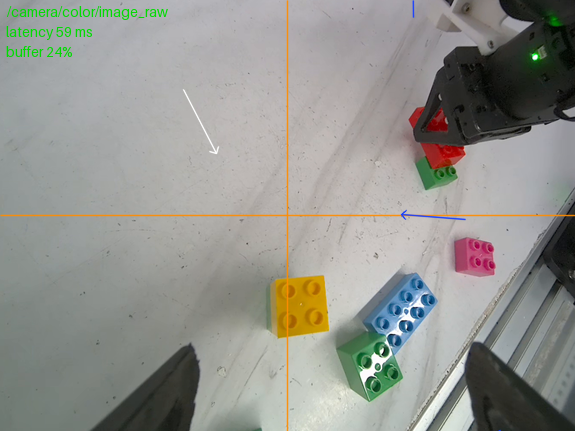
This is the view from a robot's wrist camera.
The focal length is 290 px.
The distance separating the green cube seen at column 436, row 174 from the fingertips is 25 centimetres.
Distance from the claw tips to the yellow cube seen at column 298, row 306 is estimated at 8 centimetres.
